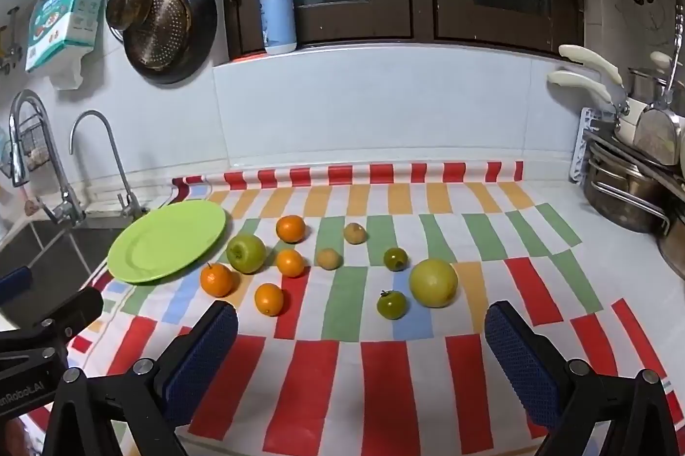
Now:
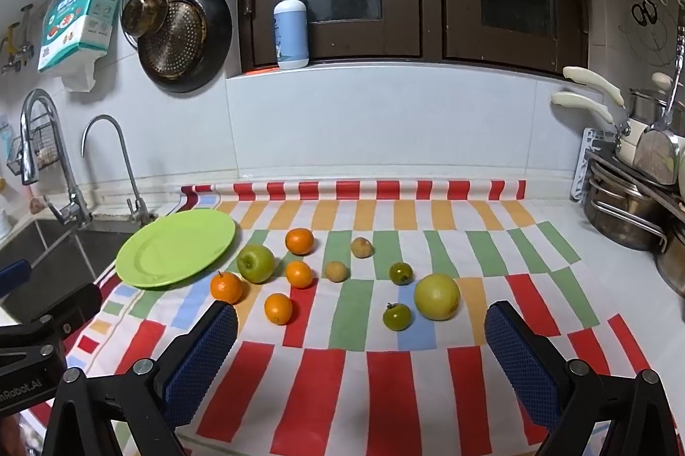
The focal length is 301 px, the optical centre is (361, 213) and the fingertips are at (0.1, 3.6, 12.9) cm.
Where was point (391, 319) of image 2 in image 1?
[386, 307]
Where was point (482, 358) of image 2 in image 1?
[482, 346]
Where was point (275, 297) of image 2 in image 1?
[266, 287]
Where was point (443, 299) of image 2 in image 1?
[440, 286]
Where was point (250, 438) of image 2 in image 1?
[242, 436]
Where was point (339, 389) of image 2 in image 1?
[332, 382]
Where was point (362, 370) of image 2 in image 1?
[357, 361]
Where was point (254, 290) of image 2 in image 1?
[245, 281]
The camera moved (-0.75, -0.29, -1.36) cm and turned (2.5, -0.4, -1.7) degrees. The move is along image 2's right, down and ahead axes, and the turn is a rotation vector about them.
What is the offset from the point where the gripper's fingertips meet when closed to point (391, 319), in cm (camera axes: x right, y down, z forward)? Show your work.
Same point in image 1: (386, 307)
Lens distortion: small
With the camera's turn undone = (386, 307) rotated by (-2.5, 0.4, 1.7) degrees = (385, 322)
Shift in x = 385 - 391 = -6 px, too small to triangulate
Estimated depth ≈ 28.8 cm
Right of the camera ≈ 3.1 cm
Down from the camera ≈ 10.6 cm
Offset = (right, down, depth) - fingertips = (3.1, 10.6, 28.8) - (0.1, 3.6, 12.9) = (3.0, 7.0, 15.9) cm
If I closed now, would that point be between the fingertips? no
